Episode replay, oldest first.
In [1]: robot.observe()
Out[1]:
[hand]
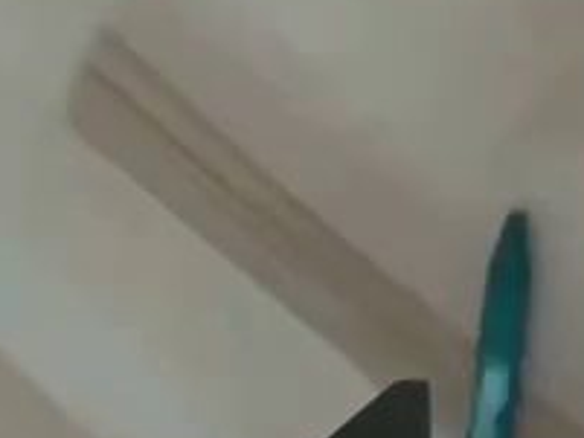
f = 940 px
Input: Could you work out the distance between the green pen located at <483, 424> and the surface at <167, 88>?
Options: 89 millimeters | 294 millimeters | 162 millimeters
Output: 89 millimeters
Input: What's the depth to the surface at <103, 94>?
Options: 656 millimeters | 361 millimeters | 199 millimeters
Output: 199 millimeters
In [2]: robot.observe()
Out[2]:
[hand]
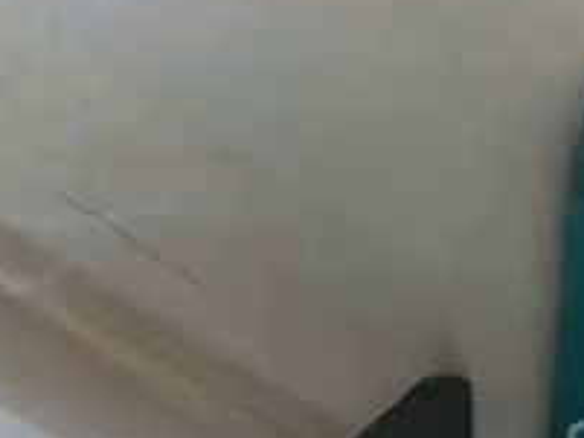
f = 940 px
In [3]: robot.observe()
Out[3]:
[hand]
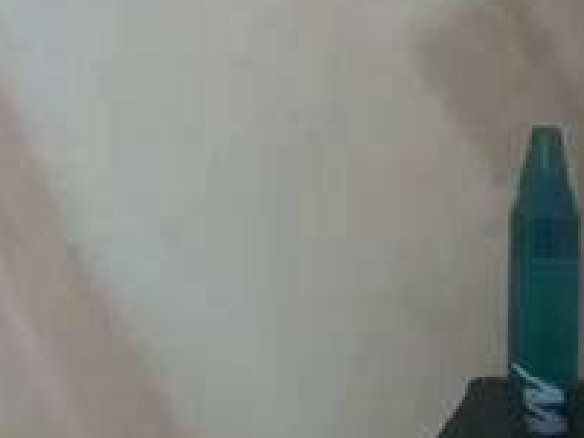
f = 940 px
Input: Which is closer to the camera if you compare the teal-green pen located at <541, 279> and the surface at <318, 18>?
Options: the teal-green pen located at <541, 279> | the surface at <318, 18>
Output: the teal-green pen located at <541, 279>
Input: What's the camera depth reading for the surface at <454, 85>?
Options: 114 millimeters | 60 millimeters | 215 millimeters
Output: 114 millimeters
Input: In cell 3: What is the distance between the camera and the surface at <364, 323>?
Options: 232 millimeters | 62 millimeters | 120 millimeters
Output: 120 millimeters
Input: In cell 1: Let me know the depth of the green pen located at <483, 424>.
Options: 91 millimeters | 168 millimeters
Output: 168 millimeters
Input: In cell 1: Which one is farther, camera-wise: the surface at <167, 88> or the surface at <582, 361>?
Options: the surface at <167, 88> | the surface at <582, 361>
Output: the surface at <167, 88>
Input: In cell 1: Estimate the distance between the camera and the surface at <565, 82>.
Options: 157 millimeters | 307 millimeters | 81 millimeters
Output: 157 millimeters
